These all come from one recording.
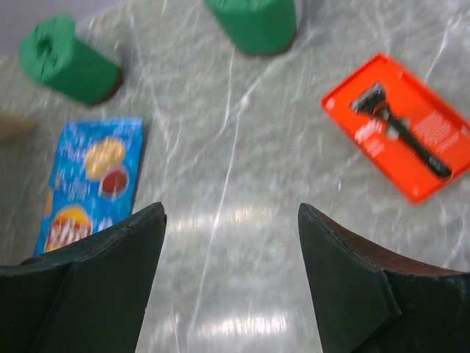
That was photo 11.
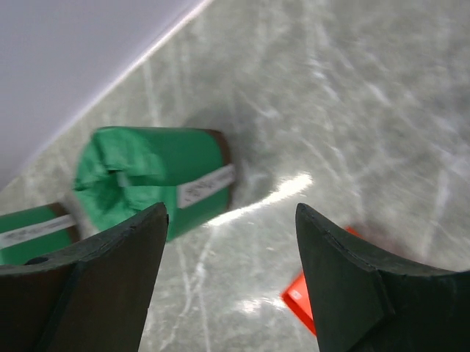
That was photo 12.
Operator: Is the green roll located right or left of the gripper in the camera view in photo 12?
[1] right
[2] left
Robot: 2
